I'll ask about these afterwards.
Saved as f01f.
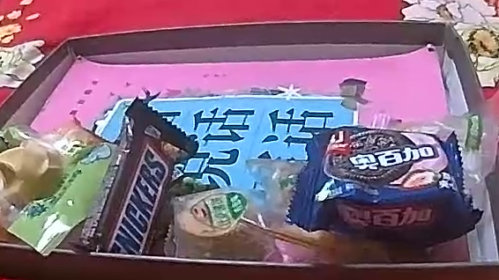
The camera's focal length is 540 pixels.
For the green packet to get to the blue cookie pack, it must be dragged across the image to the right.
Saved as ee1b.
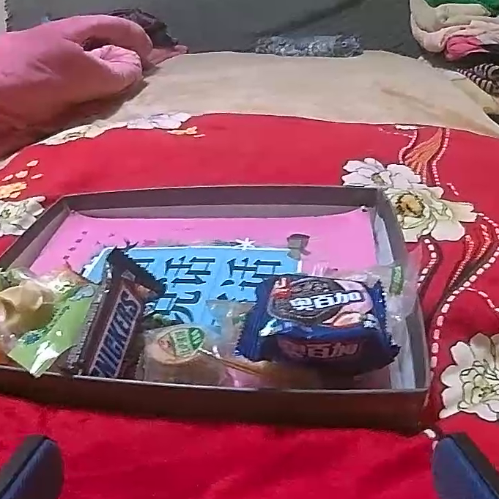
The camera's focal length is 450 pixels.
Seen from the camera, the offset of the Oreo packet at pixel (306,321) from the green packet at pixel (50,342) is 0.135 meters to the right, 0.013 meters up and 0.034 meters back.
